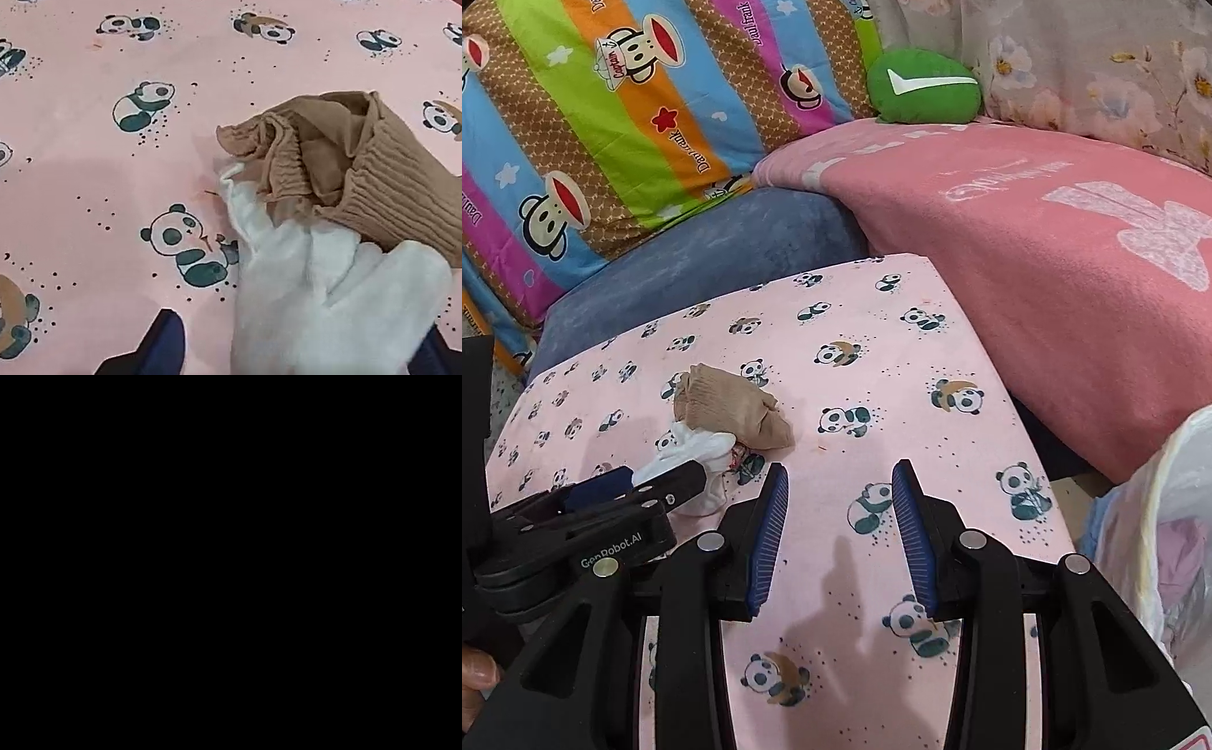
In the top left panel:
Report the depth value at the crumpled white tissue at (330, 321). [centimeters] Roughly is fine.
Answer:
11 cm or so.
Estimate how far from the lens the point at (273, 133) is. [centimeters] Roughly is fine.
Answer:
Close to 14 cm.
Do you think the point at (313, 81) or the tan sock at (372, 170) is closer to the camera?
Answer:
The tan sock at (372, 170) is closer.
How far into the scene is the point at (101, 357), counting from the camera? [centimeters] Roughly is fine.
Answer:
The point at (101, 357) sits about 13 cm away.
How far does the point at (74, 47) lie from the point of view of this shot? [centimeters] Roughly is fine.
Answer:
Roughly 22 cm from the viewpoint.
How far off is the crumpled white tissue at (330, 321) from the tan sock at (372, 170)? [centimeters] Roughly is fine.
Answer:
It's about 5 cm.
